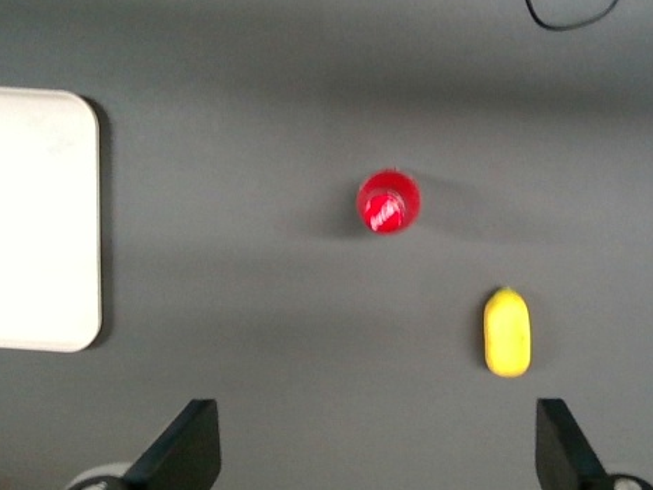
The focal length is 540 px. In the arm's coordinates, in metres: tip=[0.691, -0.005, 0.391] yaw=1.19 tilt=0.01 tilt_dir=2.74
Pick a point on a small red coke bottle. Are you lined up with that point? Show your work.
Small red coke bottle: pixel (388, 203)
Going straight down, the gripper lands at: (397, 232)
Error right in the image ≈ -0.002 m
Error up in the image ≈ 0.043 m
Image right, in the arm's axes = (cos(yaw), sin(yaw)) = (cos(1.19), sin(1.19)) = (0.372, 0.928)
Image up, in the arm's axes = (-sin(yaw), cos(yaw)) = (-0.928, 0.372)
Move = error right × image right + error up × image up = -0.002 × (0.372, 0.928) + 0.043 × (-0.928, 0.372) = (-0.041, 0.014) m
Goal = tip + move = (0.691, -0.005) + (-0.041, 0.014) = (0.650, 0.009) m
Distance to move = √((-0.041)² + 0.014²) = 0.043 m
Lined up (within 0.02 m)? 0.043 ≥ 0.02, so no
